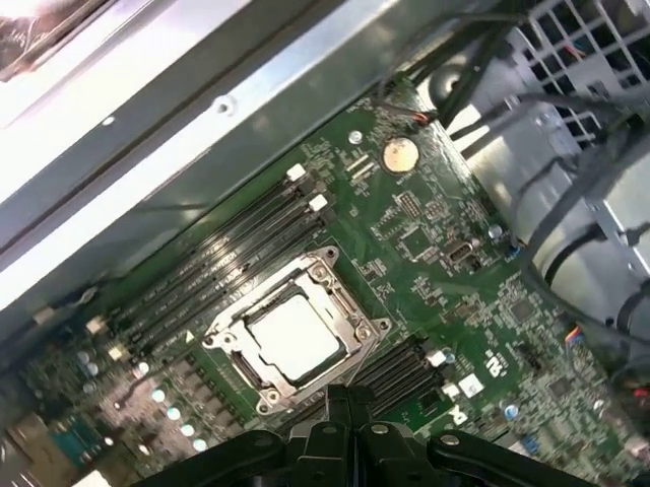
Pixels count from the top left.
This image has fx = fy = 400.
Do you have the green motherboard in sight? (yes/no)
Answer: Yes.
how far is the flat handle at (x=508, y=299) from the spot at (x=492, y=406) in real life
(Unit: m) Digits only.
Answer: Not in view.
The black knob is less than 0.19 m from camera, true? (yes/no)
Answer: No black knob in view.
